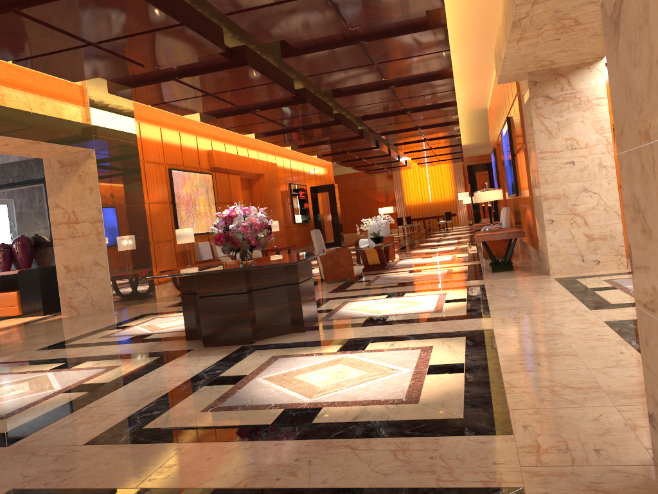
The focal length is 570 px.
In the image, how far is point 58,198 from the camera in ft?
32.0

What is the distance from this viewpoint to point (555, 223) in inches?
298

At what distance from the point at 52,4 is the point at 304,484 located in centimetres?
471

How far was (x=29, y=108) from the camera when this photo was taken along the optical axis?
8341 millimetres

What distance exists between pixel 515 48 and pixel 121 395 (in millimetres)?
5283

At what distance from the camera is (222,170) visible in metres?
14.6

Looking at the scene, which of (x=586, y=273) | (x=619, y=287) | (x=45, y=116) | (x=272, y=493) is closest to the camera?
(x=272, y=493)

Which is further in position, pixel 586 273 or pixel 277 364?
pixel 586 273

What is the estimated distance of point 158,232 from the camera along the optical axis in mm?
11300

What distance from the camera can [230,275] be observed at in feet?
17.8

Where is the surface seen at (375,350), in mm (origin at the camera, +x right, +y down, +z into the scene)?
(372, 1011, 4550)

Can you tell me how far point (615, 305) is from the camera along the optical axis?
5201 millimetres

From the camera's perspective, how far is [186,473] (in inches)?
103

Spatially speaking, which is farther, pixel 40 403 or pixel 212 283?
pixel 212 283

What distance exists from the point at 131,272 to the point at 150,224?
1271mm

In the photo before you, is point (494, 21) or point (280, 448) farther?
point (494, 21)

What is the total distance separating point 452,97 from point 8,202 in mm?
9099

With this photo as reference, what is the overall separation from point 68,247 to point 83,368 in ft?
16.8

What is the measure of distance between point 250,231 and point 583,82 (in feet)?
15.9

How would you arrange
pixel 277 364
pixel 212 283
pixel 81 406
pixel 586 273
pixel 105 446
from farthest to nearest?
pixel 586 273 > pixel 212 283 > pixel 277 364 > pixel 81 406 > pixel 105 446

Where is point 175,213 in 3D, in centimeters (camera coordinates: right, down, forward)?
(-323, -23, 1196)

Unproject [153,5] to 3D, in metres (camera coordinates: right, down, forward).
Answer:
(-1.65, -2.06, 5.38)

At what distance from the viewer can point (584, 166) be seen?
7468mm
